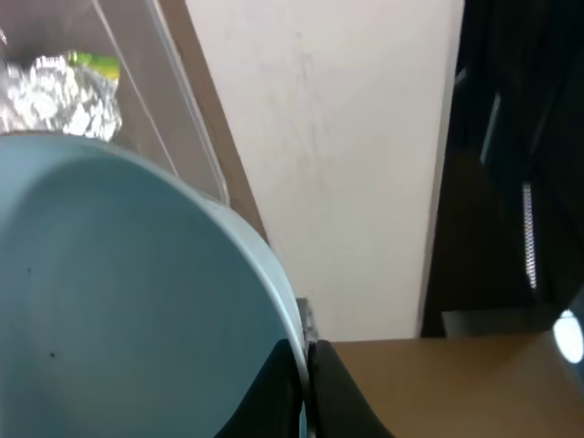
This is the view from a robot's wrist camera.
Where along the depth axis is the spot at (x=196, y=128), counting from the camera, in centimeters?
28.0 cm.
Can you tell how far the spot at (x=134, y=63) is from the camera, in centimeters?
25.1 cm.
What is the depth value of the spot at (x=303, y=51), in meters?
0.568 m.
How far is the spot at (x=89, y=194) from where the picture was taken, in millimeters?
119 mm.
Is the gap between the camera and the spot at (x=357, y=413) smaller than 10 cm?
Yep.
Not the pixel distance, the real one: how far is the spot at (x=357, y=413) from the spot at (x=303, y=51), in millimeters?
575 mm.
